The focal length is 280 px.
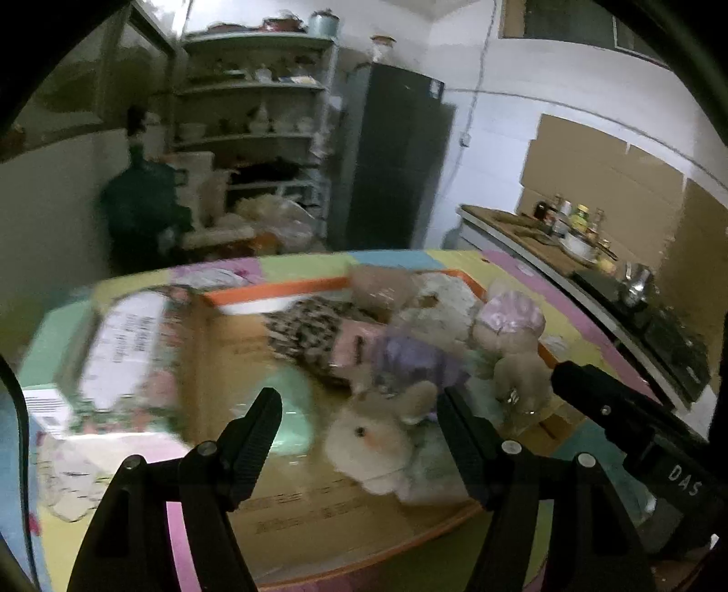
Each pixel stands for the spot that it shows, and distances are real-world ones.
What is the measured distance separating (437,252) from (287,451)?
0.389m

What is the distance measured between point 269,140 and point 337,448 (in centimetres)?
202.9

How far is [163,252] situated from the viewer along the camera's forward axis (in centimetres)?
70.2

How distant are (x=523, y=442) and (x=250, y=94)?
2123mm

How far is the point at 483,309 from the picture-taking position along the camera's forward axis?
7.59 inches

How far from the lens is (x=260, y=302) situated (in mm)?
244

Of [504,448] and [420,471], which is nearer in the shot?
[504,448]

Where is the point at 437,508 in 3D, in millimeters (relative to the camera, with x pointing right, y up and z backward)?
(46, -116, -137)

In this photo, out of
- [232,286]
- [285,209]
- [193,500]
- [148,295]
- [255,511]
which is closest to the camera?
[193,500]

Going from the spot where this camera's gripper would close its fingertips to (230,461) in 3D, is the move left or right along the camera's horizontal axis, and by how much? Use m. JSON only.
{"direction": "left", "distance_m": 0.037}

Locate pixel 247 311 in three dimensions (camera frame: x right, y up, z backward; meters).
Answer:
(-0.105, 0.006, -0.243)

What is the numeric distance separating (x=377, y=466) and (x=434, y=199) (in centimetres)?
221.8

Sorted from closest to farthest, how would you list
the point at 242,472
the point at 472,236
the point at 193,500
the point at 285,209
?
the point at 193,500 < the point at 242,472 < the point at 285,209 < the point at 472,236

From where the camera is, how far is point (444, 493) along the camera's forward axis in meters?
0.127

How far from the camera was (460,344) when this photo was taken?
18.3 centimetres

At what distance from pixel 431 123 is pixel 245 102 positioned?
1266 millimetres

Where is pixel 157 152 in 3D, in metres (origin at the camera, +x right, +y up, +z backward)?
(-1.099, 0.887, -0.997)

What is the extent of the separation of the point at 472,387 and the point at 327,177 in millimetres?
2050

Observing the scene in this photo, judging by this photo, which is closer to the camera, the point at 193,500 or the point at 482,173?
the point at 193,500

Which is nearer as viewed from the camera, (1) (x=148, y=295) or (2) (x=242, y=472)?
(2) (x=242, y=472)

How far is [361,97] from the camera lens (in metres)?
1.319

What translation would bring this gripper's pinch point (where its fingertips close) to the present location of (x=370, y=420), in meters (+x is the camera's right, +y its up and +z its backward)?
(0.005, -0.017, -0.003)

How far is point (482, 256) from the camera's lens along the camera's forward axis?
1.545 feet

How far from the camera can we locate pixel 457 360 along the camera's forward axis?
15.4 cm

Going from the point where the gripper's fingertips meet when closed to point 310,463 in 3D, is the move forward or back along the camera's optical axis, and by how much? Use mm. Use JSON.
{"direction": "forward", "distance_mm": 23}

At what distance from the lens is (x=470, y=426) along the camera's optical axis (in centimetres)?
8.4

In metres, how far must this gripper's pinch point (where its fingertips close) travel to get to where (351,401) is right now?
0.017
